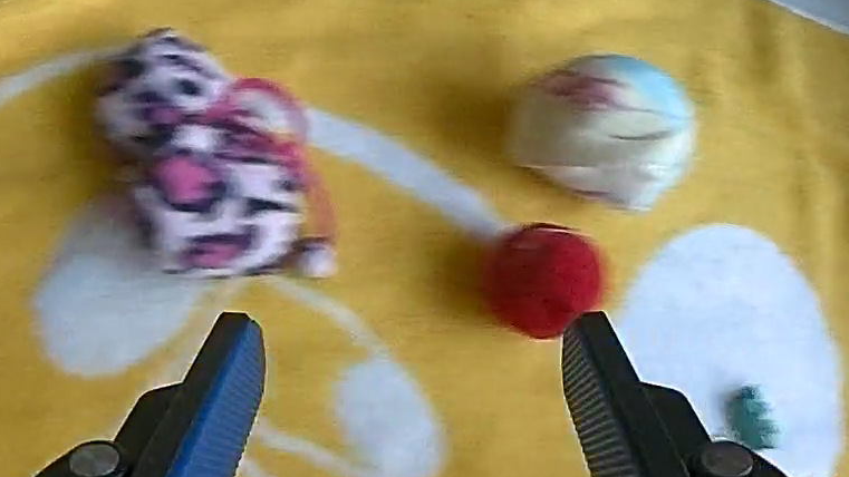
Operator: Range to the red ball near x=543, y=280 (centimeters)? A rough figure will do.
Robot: ~21 cm
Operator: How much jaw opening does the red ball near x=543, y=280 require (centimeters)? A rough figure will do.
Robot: ~4 cm
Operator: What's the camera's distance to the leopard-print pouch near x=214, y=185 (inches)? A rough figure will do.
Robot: ~7 in
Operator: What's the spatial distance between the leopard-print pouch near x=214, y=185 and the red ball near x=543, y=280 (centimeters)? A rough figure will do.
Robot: ~11 cm
